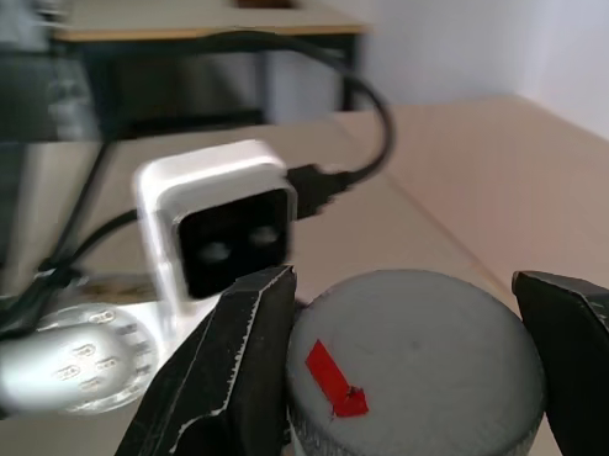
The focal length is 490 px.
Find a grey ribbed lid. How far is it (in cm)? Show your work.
Position in the image: (440, 356)
Opposite edges: (289, 385), (543, 385)
Apparent size = 543 − 289 = 254 px
Actual size ≈ 4.2 cm
Depth = focal length × actual size / apparent size = 490 × 4.2 / 254 = 8.1 cm
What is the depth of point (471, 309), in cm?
9.5
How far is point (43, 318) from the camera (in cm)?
20.8
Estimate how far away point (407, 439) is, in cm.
7.3
